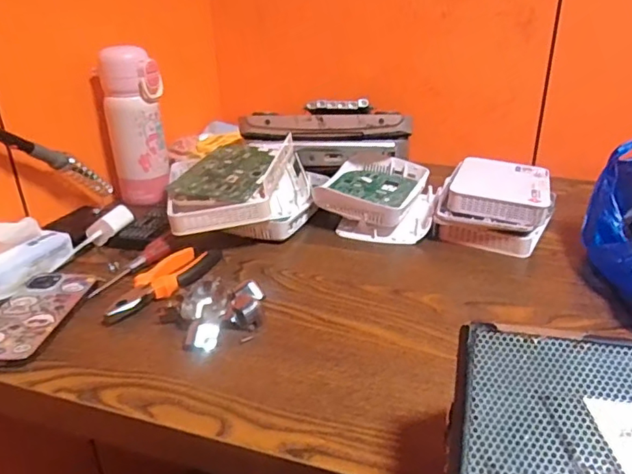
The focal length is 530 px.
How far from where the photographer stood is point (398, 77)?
89.6 cm

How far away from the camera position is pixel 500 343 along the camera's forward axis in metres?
0.313

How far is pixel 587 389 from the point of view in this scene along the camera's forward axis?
0.941 feet

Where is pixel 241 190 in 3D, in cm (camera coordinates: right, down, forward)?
(-8.9, -5.6, 64.8)

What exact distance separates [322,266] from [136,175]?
316 millimetres

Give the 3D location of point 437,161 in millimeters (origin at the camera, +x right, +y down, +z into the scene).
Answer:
(217, -135, 938)

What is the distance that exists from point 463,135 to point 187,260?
1.732ft

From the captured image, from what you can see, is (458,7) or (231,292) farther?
(458,7)

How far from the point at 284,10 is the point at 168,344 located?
666 mm

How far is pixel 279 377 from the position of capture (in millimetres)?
455

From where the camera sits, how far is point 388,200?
715 millimetres

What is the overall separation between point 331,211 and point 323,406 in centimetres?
31.9

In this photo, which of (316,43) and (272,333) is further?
(316,43)

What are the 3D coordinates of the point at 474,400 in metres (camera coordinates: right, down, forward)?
(0.090, 0.092, 0.294)

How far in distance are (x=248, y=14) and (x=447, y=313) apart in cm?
67.2

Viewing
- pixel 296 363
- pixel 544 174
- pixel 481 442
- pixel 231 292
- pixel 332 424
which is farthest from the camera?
pixel 544 174

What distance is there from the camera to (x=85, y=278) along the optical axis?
588 millimetres

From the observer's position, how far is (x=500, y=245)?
64.2cm

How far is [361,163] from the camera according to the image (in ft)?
2.665

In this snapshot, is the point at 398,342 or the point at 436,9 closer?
the point at 398,342

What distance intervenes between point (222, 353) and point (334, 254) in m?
0.209

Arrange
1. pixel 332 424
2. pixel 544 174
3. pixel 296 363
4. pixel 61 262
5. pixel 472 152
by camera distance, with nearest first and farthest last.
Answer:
pixel 332 424
pixel 296 363
pixel 61 262
pixel 544 174
pixel 472 152

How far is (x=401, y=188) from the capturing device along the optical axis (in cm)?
76.7
